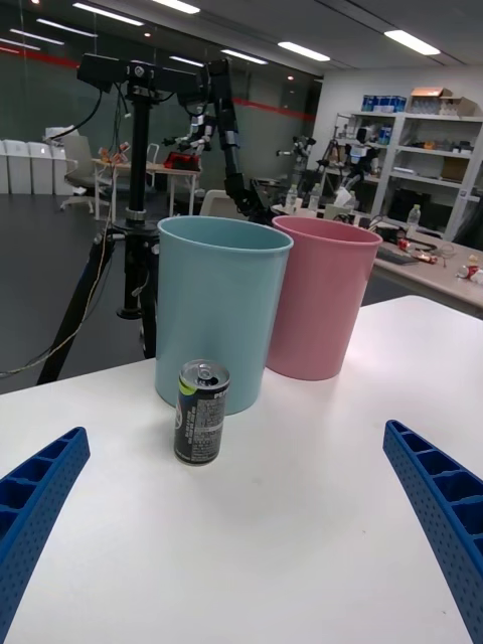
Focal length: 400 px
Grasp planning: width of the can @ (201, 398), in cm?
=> Somewhere near 4.9 cm.
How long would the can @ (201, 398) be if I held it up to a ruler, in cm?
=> Roughly 11.1 cm at its longest.
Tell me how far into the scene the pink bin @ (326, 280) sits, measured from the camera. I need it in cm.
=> 54.0 cm.
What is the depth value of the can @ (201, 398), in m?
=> 0.390 m from the camera.
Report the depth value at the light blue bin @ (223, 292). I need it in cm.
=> The depth is 42.7 cm.
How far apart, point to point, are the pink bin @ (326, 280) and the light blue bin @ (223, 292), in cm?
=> Around 17.8 cm.
